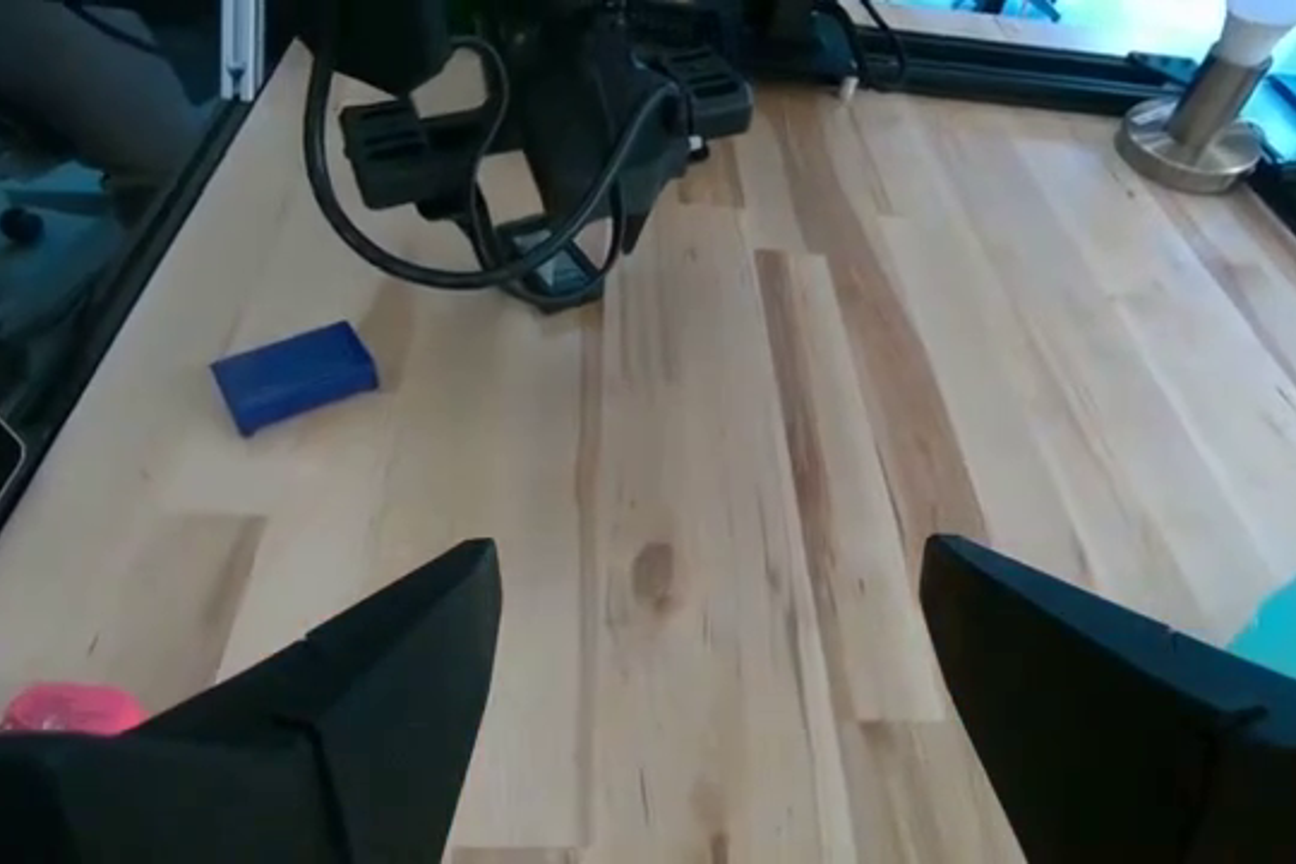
Prompt: Along its longest axis, how long is the blue block at 310,370?
Response: 6.1cm

Prompt: What's the depth of the pink block at 92,709 in this frame?
Response: 22.0cm

